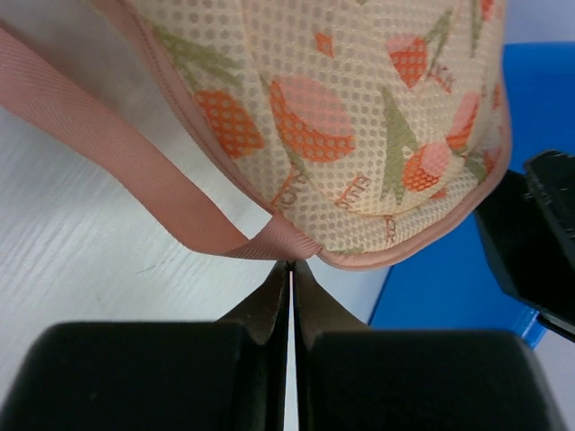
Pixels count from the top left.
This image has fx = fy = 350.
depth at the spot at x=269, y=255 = 13.0cm
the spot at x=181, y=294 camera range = 19.9cm
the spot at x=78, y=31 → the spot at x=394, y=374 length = 14.2cm
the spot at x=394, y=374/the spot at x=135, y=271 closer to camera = the spot at x=394, y=374
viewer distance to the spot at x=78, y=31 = 11.8cm
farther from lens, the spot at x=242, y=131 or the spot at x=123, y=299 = the spot at x=123, y=299
